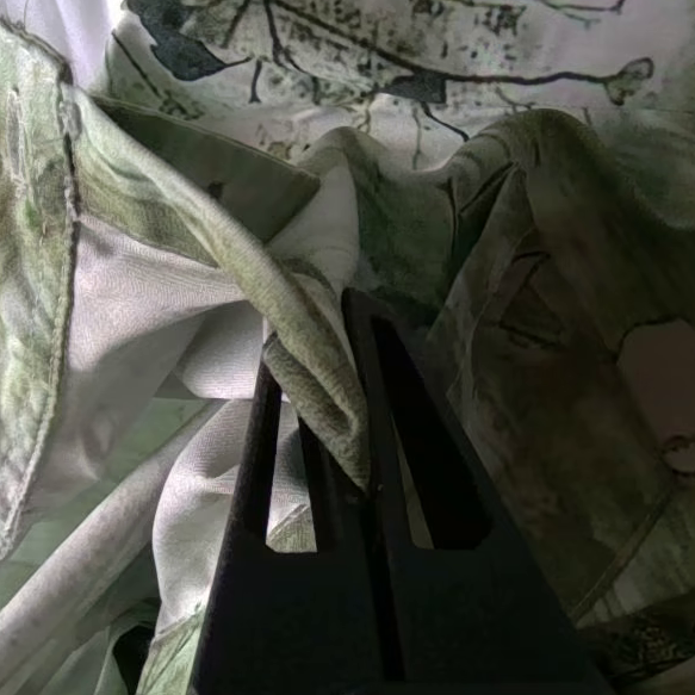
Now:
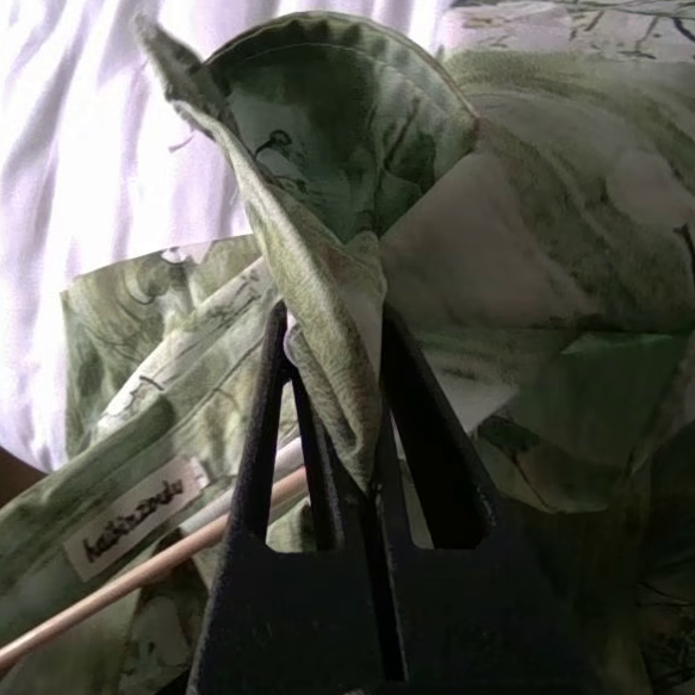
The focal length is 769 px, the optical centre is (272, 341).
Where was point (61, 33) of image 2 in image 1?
out of view
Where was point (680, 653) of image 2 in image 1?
[639, 652]
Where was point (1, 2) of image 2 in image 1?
out of view
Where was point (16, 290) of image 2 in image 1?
out of view
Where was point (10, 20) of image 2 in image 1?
out of view
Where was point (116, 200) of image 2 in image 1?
out of view
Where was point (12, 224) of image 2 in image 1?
out of view
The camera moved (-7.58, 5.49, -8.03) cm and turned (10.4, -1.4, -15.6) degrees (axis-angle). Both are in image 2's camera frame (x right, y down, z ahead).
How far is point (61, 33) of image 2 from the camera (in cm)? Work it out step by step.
Match in image 1: out of view, so can't triangulate
Depth by eye ≈ 40.7 cm
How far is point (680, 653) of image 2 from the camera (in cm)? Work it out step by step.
Match in image 1: (639, 652)
Lens distortion: small
Without the rotation = (639, 652) rotated by (-10.4, 1.4, 15.6) degrees = (575, 938)
Shift in y = 938 - 653 = 285 px
Pixels from centre = 938 - 341 = 597 px
Depth = (focal length × move down - pixels from centre × move ahead) / shift = (769 × 5.49 - 597 × (-8.03)) / 285 = (4221.81 - (-4793.91)) / 285 = 9015.72 / 285 = 31.6 cm
